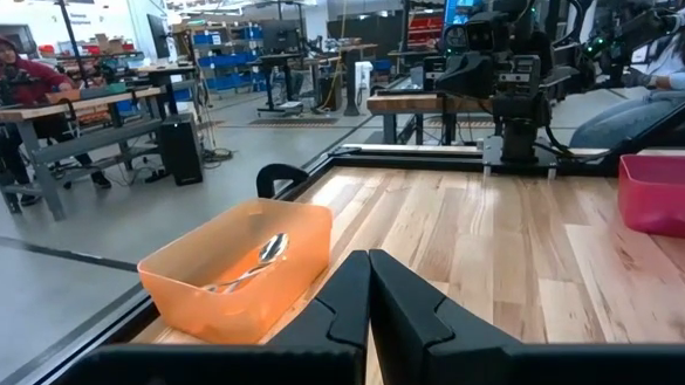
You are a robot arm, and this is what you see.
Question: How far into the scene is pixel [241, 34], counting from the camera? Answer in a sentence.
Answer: Pixel [241, 34] is at a depth of 5.41 m.

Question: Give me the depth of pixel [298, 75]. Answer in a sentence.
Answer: From the look of it, pixel [298, 75] is 5.85 m from the camera.

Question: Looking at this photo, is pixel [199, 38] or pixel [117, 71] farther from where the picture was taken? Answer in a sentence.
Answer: Of the pair pixel [199, 38] and pixel [117, 71], the one farther out is pixel [199, 38].

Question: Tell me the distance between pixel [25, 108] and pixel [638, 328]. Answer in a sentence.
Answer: The real-world distance between pixel [25, 108] and pixel [638, 328] is approximately 3.43 m.

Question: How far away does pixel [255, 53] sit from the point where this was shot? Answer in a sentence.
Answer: The z-distance from the camera to pixel [255, 53] is 5.52 m.

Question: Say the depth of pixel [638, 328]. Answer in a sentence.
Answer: From where the picture was taken, pixel [638, 328] is about 0.33 m away.

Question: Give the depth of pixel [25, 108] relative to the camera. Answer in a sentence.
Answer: The camera is separated from pixel [25, 108] by 2.60 m.

